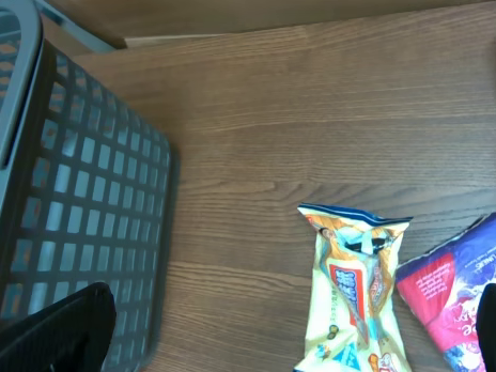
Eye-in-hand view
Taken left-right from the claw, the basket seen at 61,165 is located 8.5 inches to the left.
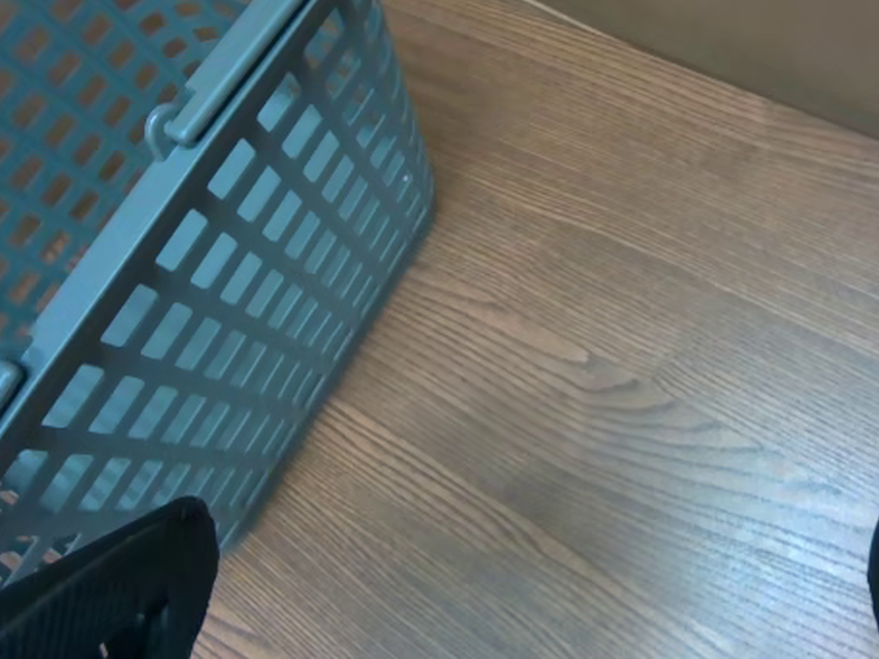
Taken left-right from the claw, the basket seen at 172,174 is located 5.1 inches to the left.
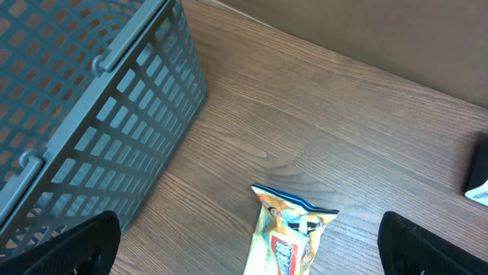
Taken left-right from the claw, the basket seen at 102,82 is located 5.0 inches to the left.
